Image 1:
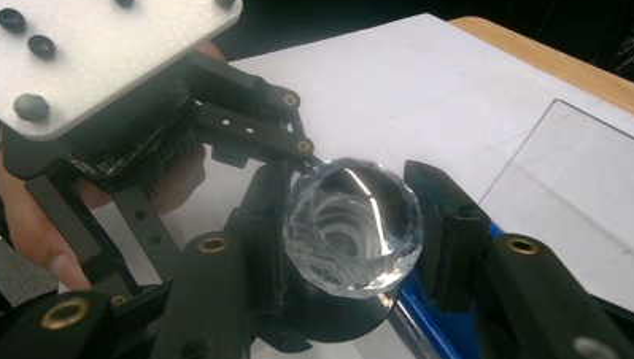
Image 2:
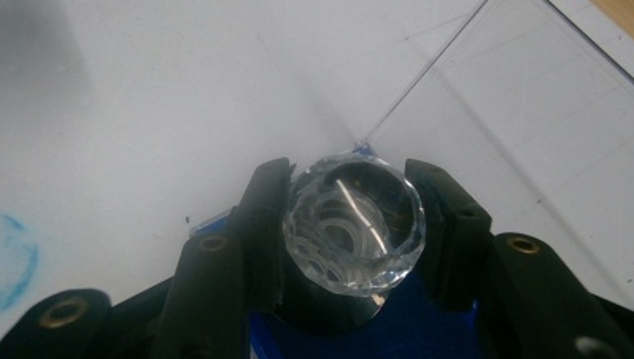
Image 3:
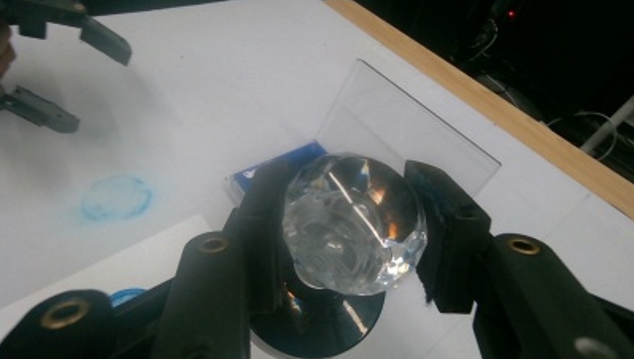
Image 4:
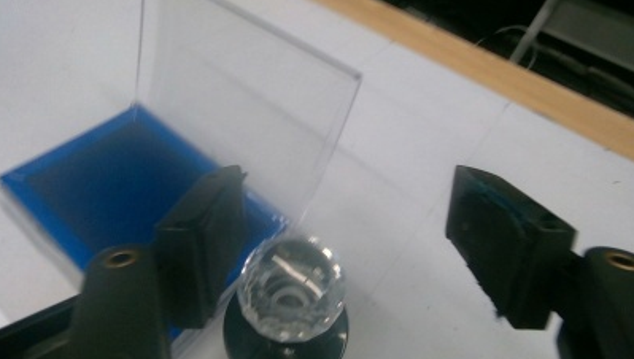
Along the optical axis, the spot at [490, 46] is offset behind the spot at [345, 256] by 1.39m.
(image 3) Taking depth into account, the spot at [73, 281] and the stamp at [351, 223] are 0.22m apart.
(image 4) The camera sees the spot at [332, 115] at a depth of 0.26m.
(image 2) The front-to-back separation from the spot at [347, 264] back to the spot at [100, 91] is 0.09m.
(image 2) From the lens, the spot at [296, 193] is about 0.09m away.
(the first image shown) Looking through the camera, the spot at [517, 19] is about 1.23m away.
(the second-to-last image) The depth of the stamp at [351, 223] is 0.09m.
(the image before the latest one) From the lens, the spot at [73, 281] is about 0.22m away.
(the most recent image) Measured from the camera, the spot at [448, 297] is 0.18m away.
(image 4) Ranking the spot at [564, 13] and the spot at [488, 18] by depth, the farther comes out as the spot at [488, 18].
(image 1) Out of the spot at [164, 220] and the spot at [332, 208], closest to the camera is the spot at [332, 208].
